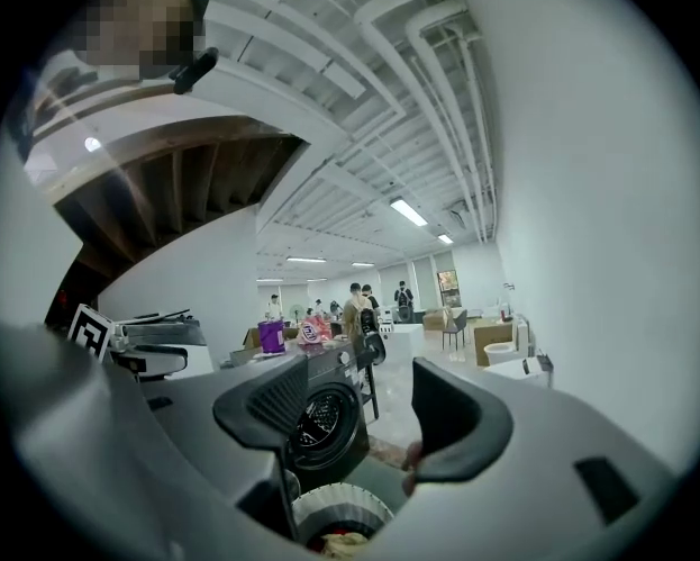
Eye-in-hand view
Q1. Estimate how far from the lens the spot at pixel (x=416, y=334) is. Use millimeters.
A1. 3264

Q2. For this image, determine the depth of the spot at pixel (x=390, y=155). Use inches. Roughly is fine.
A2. 62

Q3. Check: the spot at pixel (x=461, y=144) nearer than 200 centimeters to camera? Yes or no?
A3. Yes

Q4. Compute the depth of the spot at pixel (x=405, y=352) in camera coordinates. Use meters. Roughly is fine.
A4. 3.11

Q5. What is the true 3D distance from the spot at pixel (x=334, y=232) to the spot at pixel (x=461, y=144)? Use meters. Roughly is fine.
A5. 2.82

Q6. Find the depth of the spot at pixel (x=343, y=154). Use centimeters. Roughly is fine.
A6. 121

